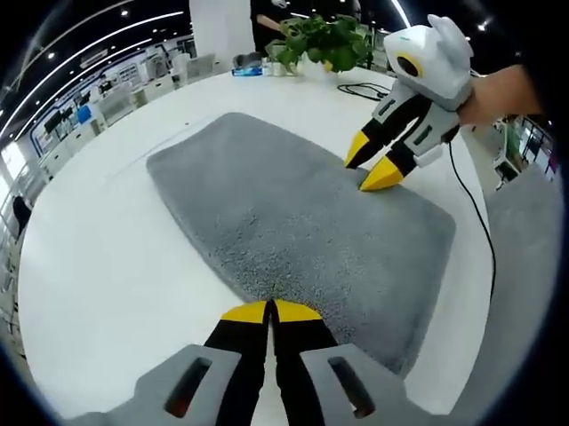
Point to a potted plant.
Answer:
(324, 40)

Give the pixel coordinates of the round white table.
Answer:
(97, 239)

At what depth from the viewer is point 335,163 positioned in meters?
0.21

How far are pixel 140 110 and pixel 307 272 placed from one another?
890 millimetres

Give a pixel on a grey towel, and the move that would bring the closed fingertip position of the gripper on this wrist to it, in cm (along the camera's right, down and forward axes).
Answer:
[294, 213], offset (1.7, -5.3, 3.6)

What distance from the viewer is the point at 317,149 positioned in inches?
8.87

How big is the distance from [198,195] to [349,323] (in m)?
0.17

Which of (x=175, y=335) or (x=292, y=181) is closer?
(x=175, y=335)

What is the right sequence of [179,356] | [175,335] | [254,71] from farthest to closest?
[254,71] → [175,335] → [179,356]

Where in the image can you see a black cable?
(478, 214)

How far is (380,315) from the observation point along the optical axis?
10.5cm

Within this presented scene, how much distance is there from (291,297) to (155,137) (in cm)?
41.6

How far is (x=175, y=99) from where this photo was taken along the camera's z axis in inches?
20.84

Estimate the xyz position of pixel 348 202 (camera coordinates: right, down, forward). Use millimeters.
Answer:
(66, -13, 169)

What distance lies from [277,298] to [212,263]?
6.0 centimetres

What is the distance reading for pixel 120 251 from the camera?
6.06 inches

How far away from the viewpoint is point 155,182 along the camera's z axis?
0.20 metres

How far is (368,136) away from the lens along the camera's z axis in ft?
0.58

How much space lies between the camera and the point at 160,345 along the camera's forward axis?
10.2 centimetres

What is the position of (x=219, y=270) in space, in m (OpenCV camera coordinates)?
(-0.046, 0.042, 0.138)

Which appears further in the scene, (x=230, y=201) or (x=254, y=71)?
(x=254, y=71)
